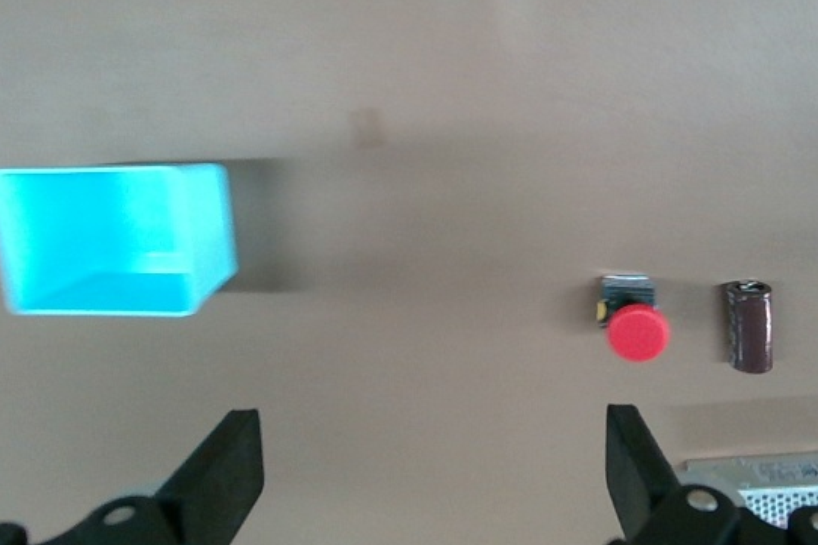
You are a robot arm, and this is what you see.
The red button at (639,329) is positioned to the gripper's right.
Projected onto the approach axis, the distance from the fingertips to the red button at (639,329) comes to 20.4cm.
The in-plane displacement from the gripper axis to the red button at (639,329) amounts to 11.5cm right and 3.8cm down.
